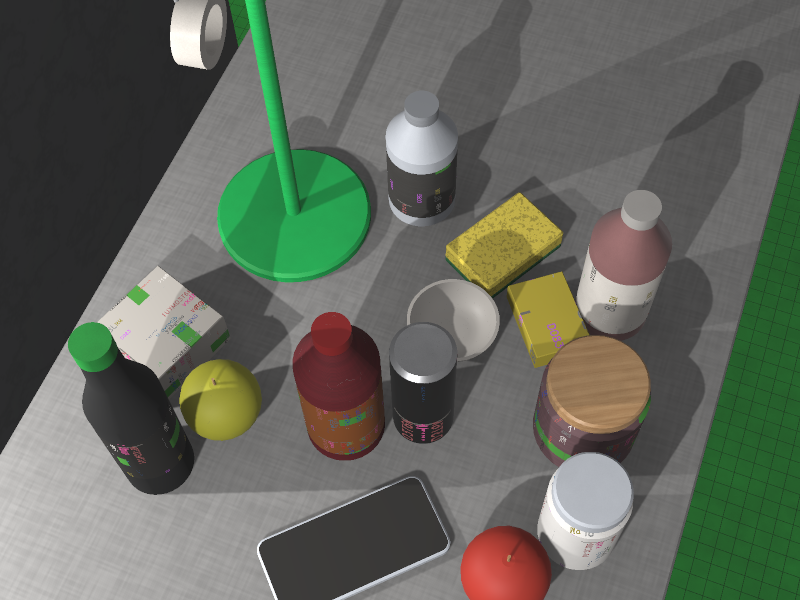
[request] What is the maximum extent of the sponge at (504, 245)?
[reply] 9.8 centimeters.
[request] For the log: distance between the jar at (585, 510) and the sponge at (504, 245)?
[reply] 29.7 centimeters.
[request] To grasp the bottle at (421, 161), what opening width is needed?
[reply] 6.2 centimeters.
[request] The jar at (585, 510) width?
[reply] 6.2 centimeters.
[request] What's the camera depth reading for the jar at (585, 510)?
[reply] 82.7 centimeters.
[request] What distance is the sponge at (504, 245) from the camera at?
[reply] 103.8 centimeters.
[request] Does the sponge at (504, 245) have a width larger than 10 centimeters?
[reply] No.
